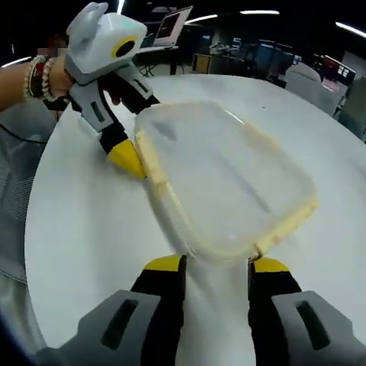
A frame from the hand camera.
estimated depth of the spot at column 317, row 220 (centimetres) = 15
the spot at column 144, row 141 z-depth (centimetres) = 16
the spot at column 92, row 166 distance from the spot at column 225, row 294 (centimetres) = 23
farther object (the spot at column 92, row 166 | the spot at column 225, row 294) = spot at column 92, row 166
the spot at column 211, row 275 distance to camera (centimetres) = 12
the spot at column 199, row 71 distance from lens (centimetres) = 431
distance camera to the spot at column 133, row 225 (centimetres) = 15
